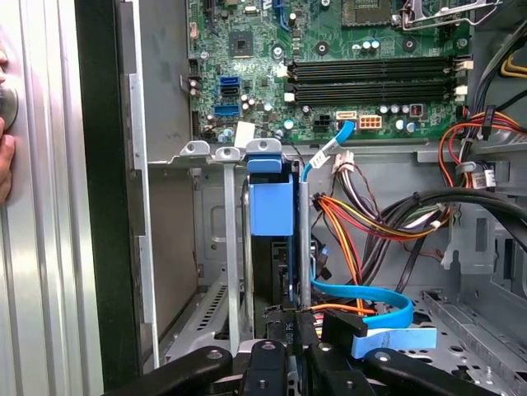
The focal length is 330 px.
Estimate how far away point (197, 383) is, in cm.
9.4
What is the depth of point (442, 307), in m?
0.292
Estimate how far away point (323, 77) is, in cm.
28.6
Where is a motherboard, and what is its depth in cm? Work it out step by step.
Pixel: (295, 68)
Opposite edges: (189, 71), (466, 71)
Size in the image = 466 - 189 = 277 px
True size ≈ 24.0 cm
Distance from the camera = focal length · true size / size in the image = 330 · 24.0 / 277 = 28.6 cm
